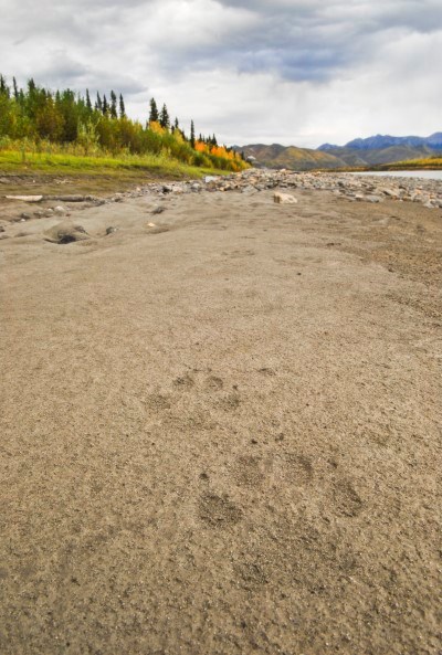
1. Is the rock seen at <65, 233> more in the foreground than the driftwood seen at <55, 198>? (yes/no)
yes
2. Estimate the true distance between the rock seen at <65, 233> and the driftwood seen at <55, 198>. Report lengths in centimetres.
about 118.7 cm
3. What is the direct line distance between point <149, 495> and point <416, 421>? Report lengths in centimetres.
about 41.9 cm
4. Say whether point <407, 444> is located less than 60 cm from the camera that shot this. (yes/no)
no
5. Tell me the distance from the viewpoint to point <356, 444>. Report lengths in centimetres.
about 74.5 cm
6. What's the camera's distance to point <149, 495>? Report lengths in centimetres.
about 70.0 cm
7. depth of point <416, 421>
Report lengths in centimetres.
about 77.2 cm
